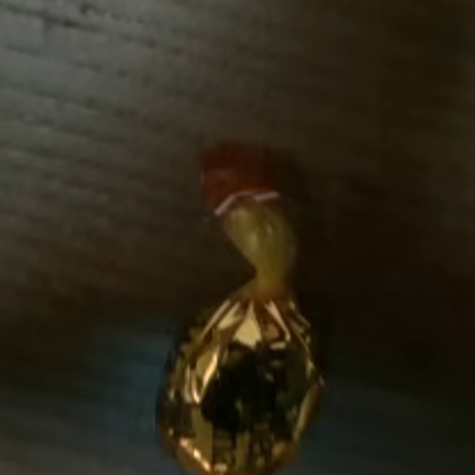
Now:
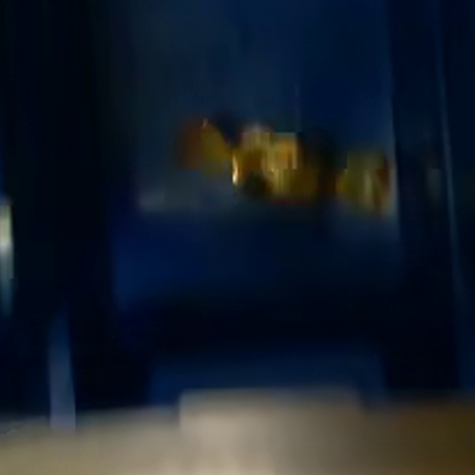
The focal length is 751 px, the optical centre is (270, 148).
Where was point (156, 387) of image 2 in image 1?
out of view
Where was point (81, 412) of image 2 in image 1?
out of view
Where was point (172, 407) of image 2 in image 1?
out of view
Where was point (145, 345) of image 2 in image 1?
out of view
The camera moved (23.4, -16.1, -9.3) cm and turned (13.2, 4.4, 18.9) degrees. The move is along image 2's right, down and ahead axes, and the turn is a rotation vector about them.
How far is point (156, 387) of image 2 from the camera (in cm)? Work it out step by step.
Match in image 1: out of view, so can't triangulate
Depth ≈ 17.5 cm
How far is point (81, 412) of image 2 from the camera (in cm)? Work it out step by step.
Match in image 1: out of view, so can't triangulate
Depth ≈ 15.9 cm
